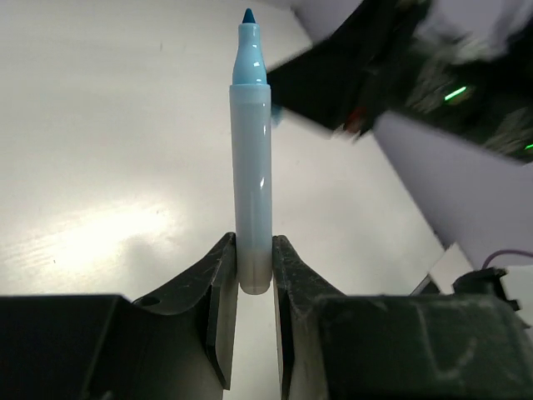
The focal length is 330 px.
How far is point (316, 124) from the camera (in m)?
0.23
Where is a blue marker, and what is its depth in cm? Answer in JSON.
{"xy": [251, 89], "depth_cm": 10.7}
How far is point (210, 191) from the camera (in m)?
0.40
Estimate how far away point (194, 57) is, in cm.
50.3
